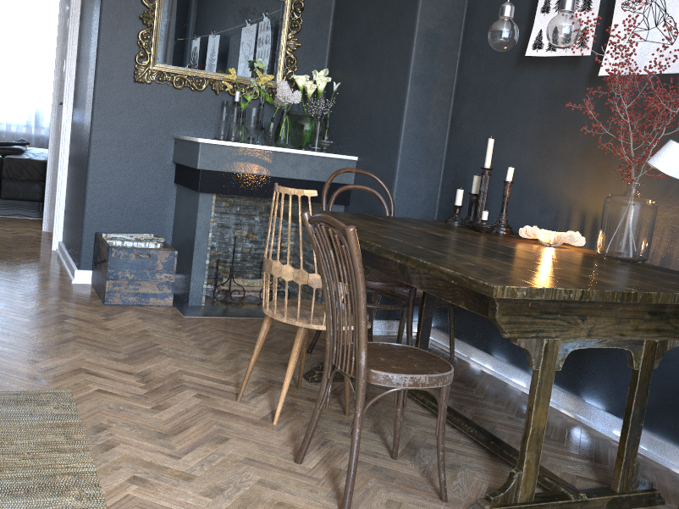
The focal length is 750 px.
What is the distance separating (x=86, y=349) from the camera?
328cm

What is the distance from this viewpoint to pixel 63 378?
9.45 ft

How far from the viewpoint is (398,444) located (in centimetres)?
252

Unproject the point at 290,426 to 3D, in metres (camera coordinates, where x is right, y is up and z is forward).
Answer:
(-0.18, -0.62, 2.71)

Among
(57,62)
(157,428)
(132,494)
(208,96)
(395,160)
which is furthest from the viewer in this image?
(57,62)

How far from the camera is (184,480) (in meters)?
2.18

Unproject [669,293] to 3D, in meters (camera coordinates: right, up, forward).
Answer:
(0.90, -0.11, 2.08)

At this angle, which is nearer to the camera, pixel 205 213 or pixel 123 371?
pixel 123 371

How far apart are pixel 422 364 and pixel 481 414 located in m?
0.98

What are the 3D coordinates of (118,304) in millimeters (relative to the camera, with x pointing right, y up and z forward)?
(-1235, -279, 4143)

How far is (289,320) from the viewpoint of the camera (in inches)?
107

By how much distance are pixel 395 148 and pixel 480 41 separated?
716mm

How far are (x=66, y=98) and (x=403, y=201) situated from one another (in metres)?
2.76

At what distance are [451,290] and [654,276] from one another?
65 cm

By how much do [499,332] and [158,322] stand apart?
5.70 feet

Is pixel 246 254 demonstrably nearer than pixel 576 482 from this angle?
No

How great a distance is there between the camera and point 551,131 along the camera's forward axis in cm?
350

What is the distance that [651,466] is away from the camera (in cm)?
280

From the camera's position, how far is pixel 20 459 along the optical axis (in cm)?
215

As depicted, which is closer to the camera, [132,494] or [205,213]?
[132,494]

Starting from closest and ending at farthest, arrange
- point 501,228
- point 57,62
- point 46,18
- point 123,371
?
1. point 123,371
2. point 501,228
3. point 57,62
4. point 46,18

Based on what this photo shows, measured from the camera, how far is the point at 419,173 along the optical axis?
13.8ft

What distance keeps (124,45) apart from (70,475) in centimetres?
305
